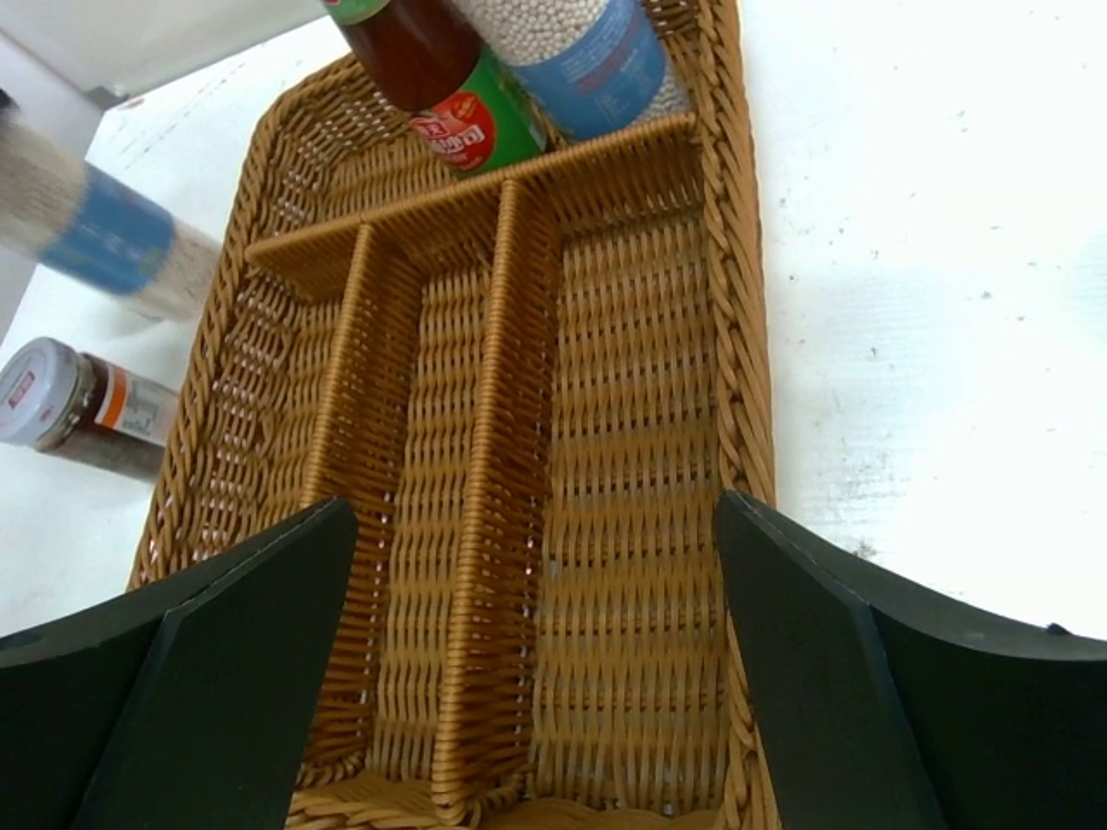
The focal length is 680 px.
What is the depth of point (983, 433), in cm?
23.7
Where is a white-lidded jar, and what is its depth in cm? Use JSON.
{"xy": [75, 407], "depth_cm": 36.4}
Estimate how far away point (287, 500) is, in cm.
36.1
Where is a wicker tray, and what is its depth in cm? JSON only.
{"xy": [512, 358], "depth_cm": 28.3}
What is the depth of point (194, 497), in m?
0.338
